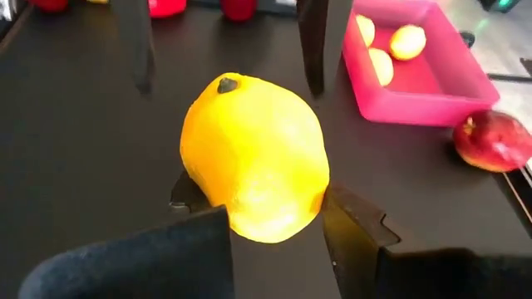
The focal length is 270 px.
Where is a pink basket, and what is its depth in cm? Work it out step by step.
Position in the image: (440, 88)
Edges: (346, 63), (477, 63)
Apparent size = 477 − 346 = 131 px
Physical size ≈ 20.9 cm
Depth = focal length × physical size / apparent size = 270 × 20.9 / 131 = 43.1 cm
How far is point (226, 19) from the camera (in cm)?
48.1
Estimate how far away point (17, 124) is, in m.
0.304
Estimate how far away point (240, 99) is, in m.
0.093
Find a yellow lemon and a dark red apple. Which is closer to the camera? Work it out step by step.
Yellow lemon: at (409, 40), depth ≈ 47.2 cm
Dark red apple: at (492, 137), depth ≈ 35.0 cm
Depths: 35.0 < 47.2
Closer to the camera: dark red apple
